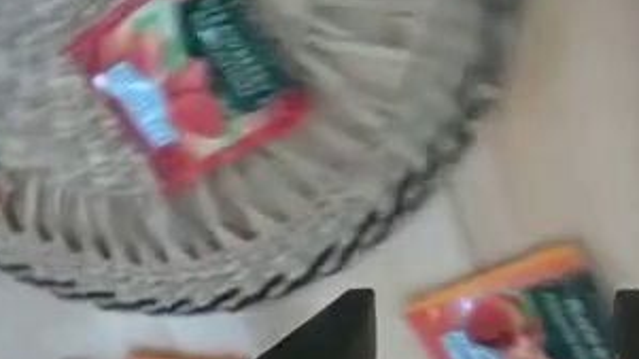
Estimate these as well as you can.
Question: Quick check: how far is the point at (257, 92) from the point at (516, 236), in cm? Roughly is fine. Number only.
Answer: 10

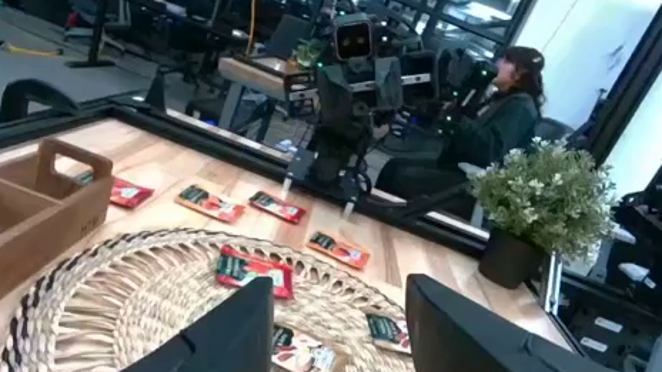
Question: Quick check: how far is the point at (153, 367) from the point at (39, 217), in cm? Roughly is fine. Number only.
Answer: 32

